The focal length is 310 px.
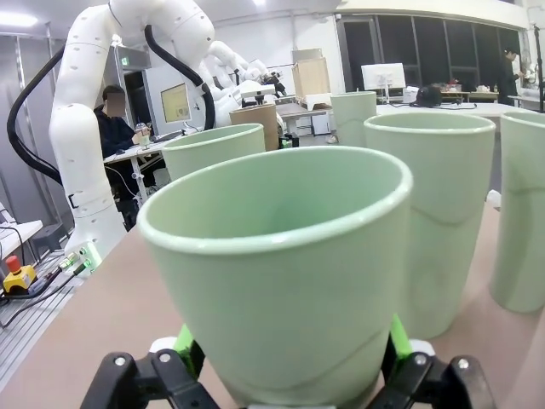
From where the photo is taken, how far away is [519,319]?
0.630 feet

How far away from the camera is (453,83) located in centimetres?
498.2

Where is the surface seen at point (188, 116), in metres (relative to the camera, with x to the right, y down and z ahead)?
(-0.894, -1.048, 3.077)

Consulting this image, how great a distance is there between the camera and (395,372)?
8.6cm

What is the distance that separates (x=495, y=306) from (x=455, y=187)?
0.16 m

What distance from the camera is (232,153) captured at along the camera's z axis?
22.3 cm

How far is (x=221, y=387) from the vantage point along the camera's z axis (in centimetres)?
20.4

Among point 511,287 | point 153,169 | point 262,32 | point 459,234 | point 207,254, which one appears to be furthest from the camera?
point 262,32

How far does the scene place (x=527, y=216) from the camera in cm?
17.0

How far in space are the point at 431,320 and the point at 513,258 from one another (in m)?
0.09

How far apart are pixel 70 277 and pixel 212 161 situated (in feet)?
1.91

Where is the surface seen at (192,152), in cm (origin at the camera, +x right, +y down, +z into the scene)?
(-5.9, -4.6, 21.6)

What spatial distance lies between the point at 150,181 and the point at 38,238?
1164mm

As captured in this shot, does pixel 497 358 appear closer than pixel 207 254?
No

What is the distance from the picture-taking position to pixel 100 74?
0.59 meters

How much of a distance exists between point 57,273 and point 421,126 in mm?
748

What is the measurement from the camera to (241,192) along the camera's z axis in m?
0.12

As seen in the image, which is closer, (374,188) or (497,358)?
(374,188)

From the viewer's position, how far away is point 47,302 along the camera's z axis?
0.58 m

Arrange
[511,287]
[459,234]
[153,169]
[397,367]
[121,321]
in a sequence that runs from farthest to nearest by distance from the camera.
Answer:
[153,169] → [121,321] → [511,287] → [459,234] → [397,367]

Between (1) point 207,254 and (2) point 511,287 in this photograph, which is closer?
(1) point 207,254

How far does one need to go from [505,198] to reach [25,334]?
80.9 centimetres

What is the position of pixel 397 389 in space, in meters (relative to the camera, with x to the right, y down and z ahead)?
(0.036, 0.051, 0.074)
